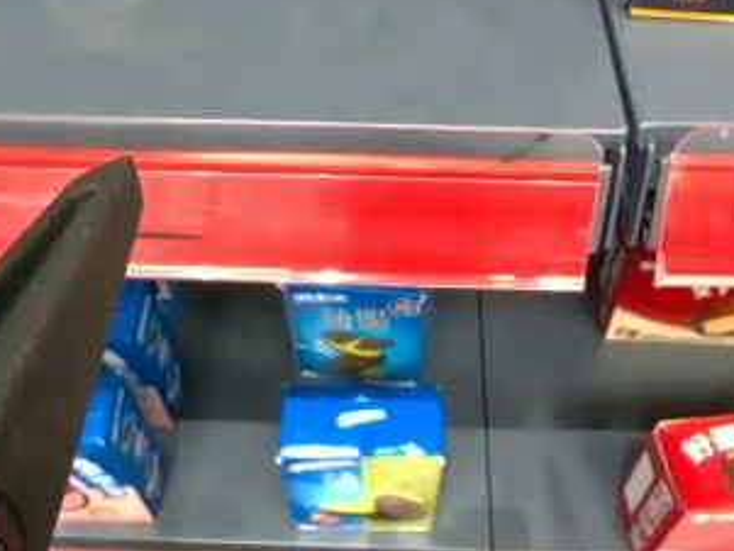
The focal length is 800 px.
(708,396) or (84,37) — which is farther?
(708,396)

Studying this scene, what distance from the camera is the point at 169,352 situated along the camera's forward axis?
62.1cm

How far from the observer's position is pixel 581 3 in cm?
25.6

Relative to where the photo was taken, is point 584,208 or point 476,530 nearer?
point 584,208

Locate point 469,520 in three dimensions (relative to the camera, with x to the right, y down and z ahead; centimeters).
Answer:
(7.4, 17.4, 58.4)

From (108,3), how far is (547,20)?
14.6cm

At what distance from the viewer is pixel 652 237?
0.24m

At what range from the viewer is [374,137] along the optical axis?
0.749 feet

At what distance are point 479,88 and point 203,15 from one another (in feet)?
0.31

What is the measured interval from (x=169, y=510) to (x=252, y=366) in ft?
0.40

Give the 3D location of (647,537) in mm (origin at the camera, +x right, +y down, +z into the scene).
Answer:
(185, 172, 533)

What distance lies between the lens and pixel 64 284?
9.6 centimetres

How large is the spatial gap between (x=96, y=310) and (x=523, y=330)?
58.1 cm

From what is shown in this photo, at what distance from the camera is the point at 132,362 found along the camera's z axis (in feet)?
1.79

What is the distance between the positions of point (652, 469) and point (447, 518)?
15.1 centimetres

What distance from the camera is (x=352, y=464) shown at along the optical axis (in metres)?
0.49

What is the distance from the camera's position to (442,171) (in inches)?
8.87

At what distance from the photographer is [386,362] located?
606 mm

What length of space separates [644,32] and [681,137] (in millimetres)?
45

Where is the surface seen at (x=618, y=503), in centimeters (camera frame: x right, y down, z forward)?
(18.1, 16.3, 58.2)

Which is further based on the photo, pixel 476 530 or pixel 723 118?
pixel 476 530
